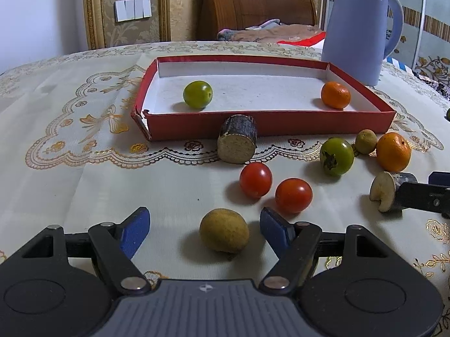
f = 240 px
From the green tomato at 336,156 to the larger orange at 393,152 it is 8 cm.
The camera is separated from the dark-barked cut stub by 20 cm.
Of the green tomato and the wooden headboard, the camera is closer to the green tomato.
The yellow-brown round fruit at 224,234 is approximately 3 cm in width.
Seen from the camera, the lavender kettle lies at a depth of 39 cm.
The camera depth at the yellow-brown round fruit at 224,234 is 13 cm.
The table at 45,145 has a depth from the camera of 23 cm.
